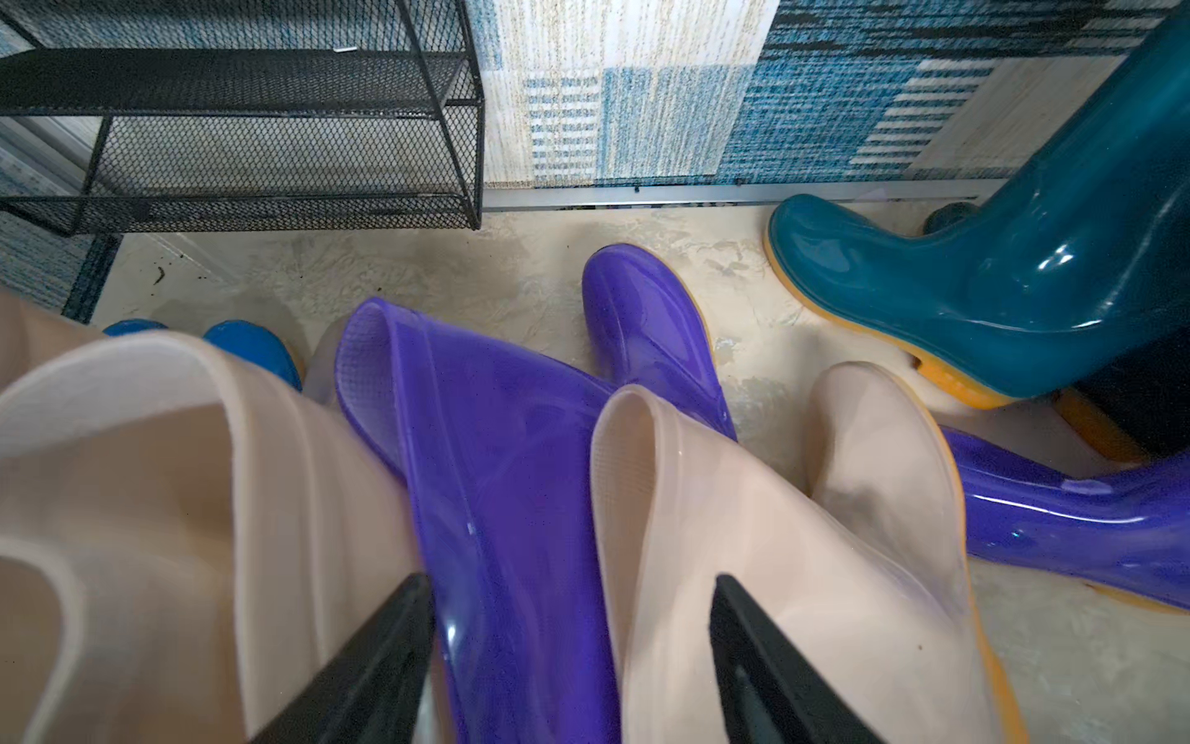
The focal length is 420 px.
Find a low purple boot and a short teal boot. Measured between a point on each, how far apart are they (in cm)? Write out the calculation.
Low purple boot: pixel (651, 339), depth ≈ 29.5 cm
Short teal boot: pixel (1018, 298), depth ≈ 28.6 cm
Offset in the image plane ≈ 25.3 cm
Depth offset = 29.5 − 28.6 = 0.9 cm
Distance = √(offset in the image plane² + depth offset²) = √(25.3² + 0.9²) = 25.3 cm
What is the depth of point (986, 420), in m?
0.350
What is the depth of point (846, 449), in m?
0.280
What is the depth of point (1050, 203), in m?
0.253
